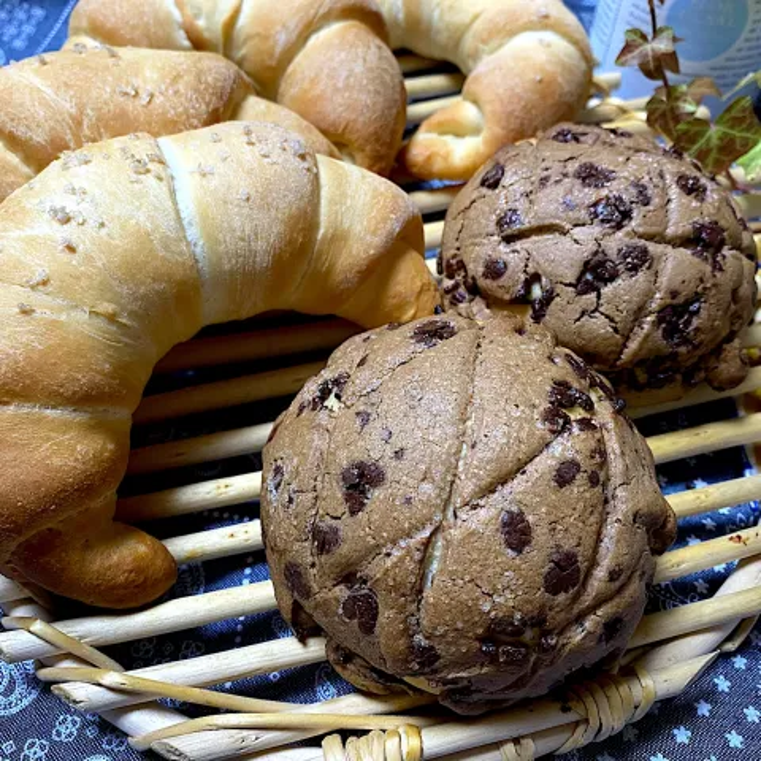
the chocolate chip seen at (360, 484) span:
0.5in
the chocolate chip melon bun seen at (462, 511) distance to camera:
11.0in
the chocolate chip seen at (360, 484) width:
0.3in
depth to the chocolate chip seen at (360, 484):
11.3in
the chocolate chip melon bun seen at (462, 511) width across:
4.0in
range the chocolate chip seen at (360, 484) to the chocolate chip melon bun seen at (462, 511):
1.1in
